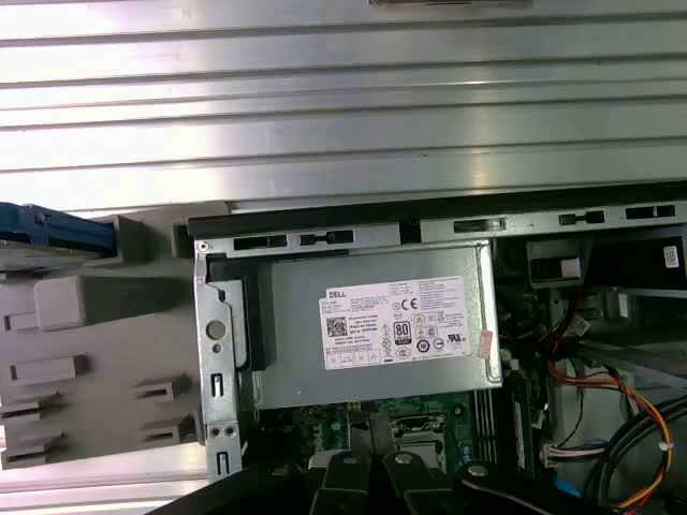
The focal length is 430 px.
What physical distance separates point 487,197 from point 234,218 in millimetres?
129

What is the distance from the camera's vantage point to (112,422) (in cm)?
36.5

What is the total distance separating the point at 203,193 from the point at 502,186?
0.272 meters

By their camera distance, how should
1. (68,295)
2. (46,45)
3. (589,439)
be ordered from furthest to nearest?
1. (46,45)
2. (589,439)
3. (68,295)

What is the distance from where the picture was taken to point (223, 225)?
8.34 inches

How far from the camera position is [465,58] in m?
0.390

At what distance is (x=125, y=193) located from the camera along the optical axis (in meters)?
0.379

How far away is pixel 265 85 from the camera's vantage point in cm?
38.5

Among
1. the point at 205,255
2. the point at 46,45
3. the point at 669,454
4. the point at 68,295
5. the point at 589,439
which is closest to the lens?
the point at 205,255

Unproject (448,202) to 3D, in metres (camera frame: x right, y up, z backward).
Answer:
(0.053, 0.031, -0.215)

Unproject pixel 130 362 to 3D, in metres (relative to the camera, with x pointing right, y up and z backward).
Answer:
(-0.186, -0.086, -0.367)

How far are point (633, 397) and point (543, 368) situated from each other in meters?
0.064

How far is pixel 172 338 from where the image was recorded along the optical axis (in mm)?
369

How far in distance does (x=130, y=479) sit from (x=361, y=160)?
34.9cm

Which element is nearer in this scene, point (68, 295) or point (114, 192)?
point (68, 295)

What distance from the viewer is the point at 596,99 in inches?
15.41

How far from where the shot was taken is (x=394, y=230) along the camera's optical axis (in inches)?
8.47

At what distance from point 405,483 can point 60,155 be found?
41.5 centimetres

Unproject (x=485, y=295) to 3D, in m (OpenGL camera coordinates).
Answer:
(0.075, -0.017, -0.224)

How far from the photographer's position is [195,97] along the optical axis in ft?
1.258

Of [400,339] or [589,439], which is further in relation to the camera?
[589,439]

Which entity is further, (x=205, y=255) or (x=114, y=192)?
(x=114, y=192)

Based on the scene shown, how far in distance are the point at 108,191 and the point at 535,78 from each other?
403 millimetres
